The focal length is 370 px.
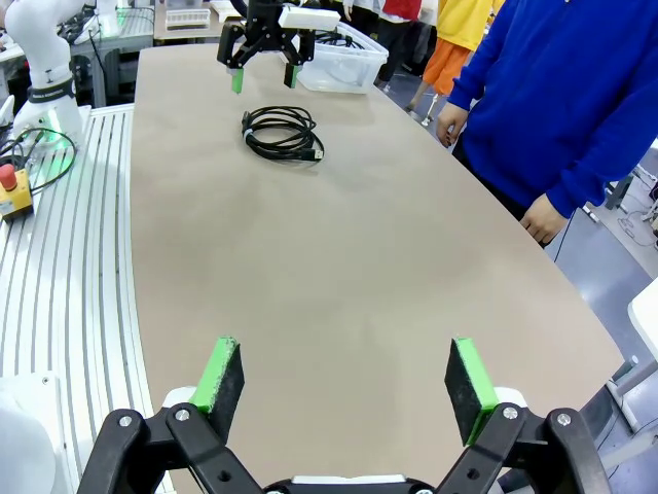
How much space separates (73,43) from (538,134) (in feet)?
6.721

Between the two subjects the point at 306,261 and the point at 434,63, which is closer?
the point at 306,261

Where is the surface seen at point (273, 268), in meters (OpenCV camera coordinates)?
(-0.063, 0.012, 0.416)

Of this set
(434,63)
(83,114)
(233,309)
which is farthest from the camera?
(434,63)

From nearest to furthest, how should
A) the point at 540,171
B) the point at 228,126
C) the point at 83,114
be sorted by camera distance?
the point at 228,126, the point at 540,171, the point at 83,114

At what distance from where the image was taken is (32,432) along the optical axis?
296 millimetres

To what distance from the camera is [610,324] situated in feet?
5.767

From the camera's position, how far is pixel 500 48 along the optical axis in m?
0.783

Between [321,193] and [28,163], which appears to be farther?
[28,163]

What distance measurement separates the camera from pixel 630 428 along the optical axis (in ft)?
4.144

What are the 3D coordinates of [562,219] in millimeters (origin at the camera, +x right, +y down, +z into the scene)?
(512, -82, 707)

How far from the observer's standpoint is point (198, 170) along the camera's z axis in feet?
1.687

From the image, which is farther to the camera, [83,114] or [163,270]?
[83,114]

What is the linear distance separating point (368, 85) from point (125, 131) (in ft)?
2.038

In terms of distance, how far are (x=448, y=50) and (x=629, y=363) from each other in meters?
2.653

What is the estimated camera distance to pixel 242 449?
0.274 metres

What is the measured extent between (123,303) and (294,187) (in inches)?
12.24

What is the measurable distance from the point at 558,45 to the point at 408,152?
16.61 inches

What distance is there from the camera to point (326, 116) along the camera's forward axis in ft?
2.338

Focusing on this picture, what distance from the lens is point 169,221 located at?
1.416 feet

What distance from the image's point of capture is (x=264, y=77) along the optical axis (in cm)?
81.4

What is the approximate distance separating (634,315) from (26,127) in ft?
4.505

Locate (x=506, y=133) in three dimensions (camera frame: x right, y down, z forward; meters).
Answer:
(0.416, -0.292, 0.779)
